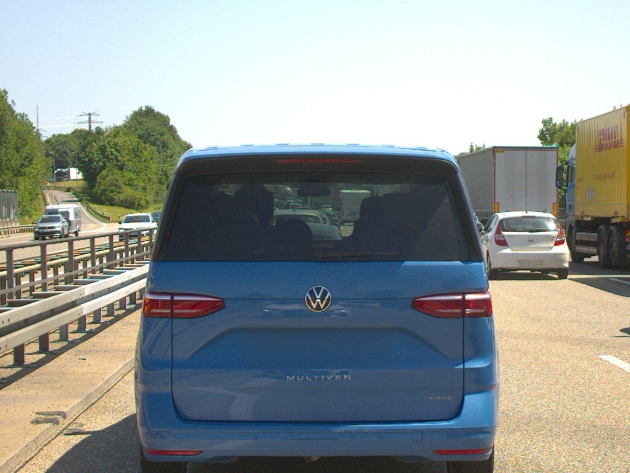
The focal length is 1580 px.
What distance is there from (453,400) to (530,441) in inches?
118

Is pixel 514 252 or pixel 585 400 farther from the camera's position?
pixel 514 252

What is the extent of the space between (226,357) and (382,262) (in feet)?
2.94

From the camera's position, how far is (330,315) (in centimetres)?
765

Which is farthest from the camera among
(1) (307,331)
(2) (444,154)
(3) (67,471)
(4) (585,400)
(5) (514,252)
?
(5) (514,252)

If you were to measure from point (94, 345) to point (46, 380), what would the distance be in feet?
10.9

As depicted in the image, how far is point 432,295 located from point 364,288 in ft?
1.10

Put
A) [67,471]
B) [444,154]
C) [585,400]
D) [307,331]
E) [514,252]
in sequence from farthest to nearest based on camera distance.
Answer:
[514,252], [585,400], [67,471], [444,154], [307,331]

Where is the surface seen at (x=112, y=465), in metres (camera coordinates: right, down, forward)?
(-1.22, 1.37, 9.58)

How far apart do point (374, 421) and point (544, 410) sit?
476 cm

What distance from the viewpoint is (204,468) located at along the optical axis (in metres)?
7.71

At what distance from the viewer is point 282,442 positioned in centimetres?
751

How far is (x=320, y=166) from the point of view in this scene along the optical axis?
783 cm

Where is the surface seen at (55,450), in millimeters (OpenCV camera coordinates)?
(-1662, 1358, 10165)

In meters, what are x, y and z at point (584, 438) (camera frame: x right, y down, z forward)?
(1.84, 1.36, 10.73)

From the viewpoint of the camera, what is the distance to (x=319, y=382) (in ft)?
25.3

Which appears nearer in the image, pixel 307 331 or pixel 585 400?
pixel 307 331

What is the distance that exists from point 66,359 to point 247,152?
776 cm

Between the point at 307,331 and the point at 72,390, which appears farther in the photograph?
the point at 72,390

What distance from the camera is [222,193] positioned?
26.0 ft

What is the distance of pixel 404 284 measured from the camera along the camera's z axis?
7.75 metres

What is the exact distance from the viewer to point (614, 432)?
11038mm

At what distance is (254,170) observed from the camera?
7.78 metres
